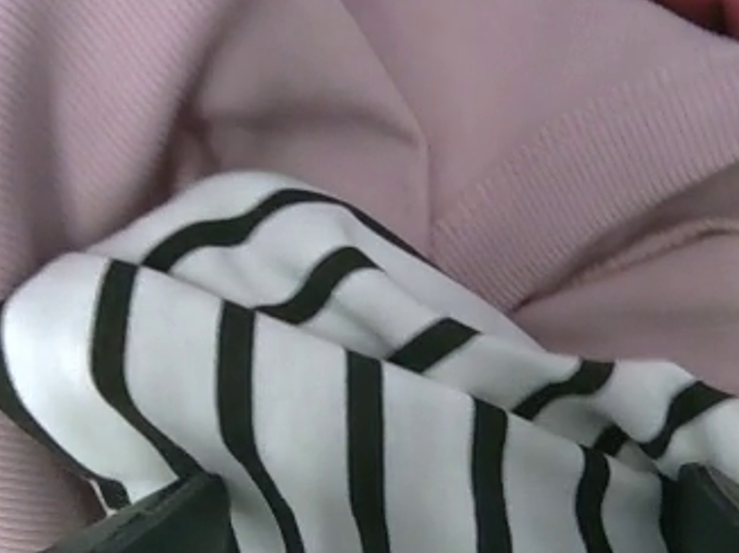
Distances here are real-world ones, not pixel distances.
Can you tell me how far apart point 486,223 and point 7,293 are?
0.277ft

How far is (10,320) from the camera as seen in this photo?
140mm

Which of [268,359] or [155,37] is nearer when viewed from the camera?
[268,359]

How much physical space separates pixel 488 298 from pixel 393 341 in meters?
0.039

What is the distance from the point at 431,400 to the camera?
12.9 centimetres

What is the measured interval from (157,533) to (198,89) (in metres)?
0.084

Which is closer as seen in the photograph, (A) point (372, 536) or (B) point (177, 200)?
(A) point (372, 536)

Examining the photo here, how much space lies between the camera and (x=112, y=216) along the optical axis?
6.46 inches

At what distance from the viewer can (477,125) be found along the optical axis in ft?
0.585

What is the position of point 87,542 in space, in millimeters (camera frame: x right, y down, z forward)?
(-33, 32, 108)

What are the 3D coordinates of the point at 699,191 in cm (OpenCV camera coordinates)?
(6.0, -1.6, 15.9)

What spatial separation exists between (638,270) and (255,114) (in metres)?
0.076

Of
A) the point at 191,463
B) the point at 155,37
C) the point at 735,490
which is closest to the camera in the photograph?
the point at 735,490

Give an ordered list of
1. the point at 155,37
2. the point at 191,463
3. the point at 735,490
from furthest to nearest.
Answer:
1. the point at 155,37
2. the point at 191,463
3. the point at 735,490

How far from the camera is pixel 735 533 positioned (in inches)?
4.08

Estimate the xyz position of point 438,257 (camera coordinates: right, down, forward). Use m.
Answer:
(0.014, -0.004, 0.176)

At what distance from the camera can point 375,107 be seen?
175mm

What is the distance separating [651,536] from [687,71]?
0.266ft

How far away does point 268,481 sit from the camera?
13.3 centimetres

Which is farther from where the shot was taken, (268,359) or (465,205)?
(465,205)

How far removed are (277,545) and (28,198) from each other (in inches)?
2.78

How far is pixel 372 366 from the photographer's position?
131 mm

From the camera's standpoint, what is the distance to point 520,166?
6.83 inches
